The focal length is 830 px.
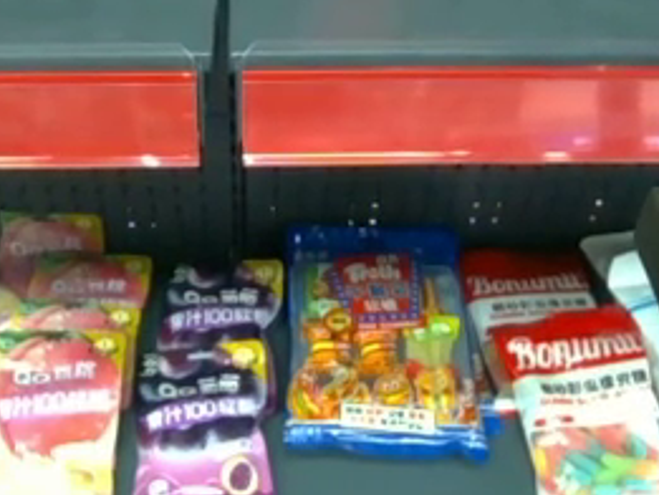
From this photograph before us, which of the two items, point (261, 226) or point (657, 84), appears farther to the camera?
point (261, 226)

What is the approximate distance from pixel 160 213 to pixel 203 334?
13.4 centimetres

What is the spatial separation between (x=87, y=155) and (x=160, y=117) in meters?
0.034

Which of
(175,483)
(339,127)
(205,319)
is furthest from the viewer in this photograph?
(205,319)

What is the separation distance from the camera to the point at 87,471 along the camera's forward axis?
0.618 m

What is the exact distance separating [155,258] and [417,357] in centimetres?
27.2

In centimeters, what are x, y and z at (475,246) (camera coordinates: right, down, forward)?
(14.0, -0.1, 82.0)

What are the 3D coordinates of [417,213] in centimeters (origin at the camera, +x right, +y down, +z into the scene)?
(8.2, -3.2, 79.8)

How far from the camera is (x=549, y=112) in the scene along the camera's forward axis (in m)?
0.346

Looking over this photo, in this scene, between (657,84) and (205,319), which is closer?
(657,84)

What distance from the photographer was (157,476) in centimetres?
62.0

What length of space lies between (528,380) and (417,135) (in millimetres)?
392

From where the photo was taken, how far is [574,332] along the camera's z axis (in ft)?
2.313

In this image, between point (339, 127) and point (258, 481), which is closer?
point (339, 127)

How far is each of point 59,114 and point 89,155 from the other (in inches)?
0.79

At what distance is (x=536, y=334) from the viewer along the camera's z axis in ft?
2.309

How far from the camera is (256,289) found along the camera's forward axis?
29.32 inches

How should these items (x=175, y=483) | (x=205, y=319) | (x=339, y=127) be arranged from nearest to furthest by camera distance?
(x=339, y=127), (x=175, y=483), (x=205, y=319)

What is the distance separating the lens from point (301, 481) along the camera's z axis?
0.634 meters

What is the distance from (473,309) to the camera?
74.3 cm

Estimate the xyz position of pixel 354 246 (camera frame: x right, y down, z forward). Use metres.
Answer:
(0.022, -0.001, 0.761)

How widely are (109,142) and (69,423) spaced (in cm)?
36.6

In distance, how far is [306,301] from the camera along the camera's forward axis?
71.6 cm
